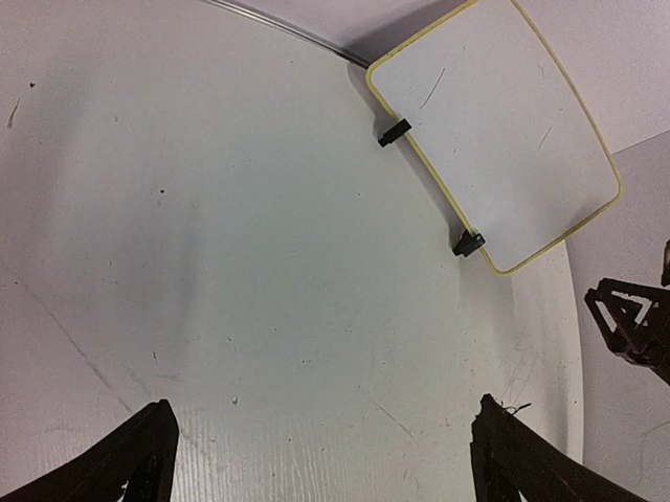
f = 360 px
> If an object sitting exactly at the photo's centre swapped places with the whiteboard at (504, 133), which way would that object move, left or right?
Right
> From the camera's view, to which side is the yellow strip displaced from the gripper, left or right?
Right
